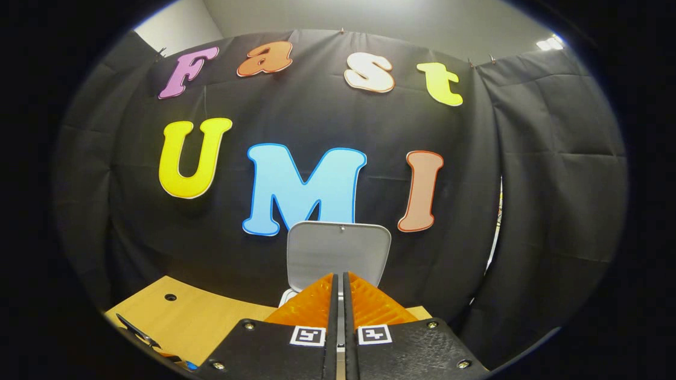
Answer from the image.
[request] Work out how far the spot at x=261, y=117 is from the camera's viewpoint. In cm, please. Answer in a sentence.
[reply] The camera's distance to the spot at x=261, y=117 comes out to 52.0 cm.
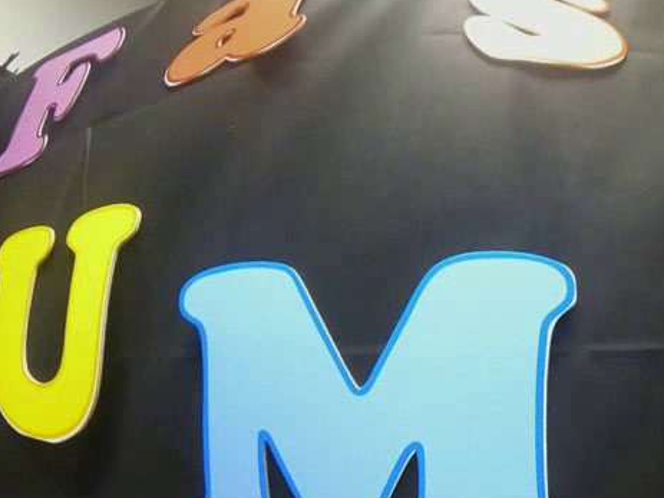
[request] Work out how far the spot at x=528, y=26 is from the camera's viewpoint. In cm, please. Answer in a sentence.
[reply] The camera's distance to the spot at x=528, y=26 comes out to 45.6 cm.
